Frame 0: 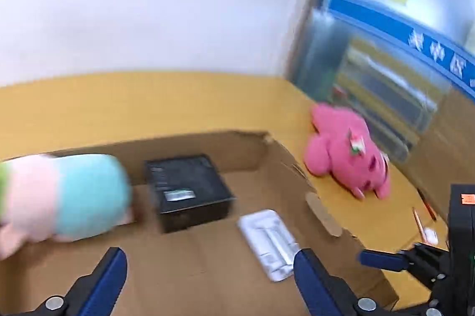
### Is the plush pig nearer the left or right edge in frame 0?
Left.

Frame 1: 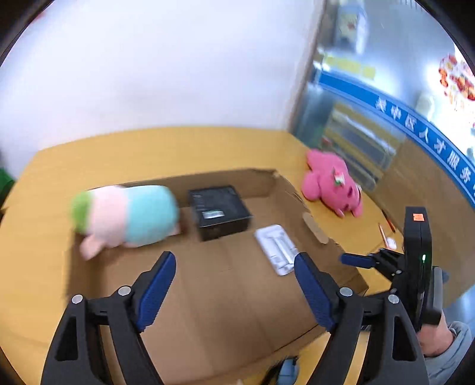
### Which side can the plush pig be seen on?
Left.

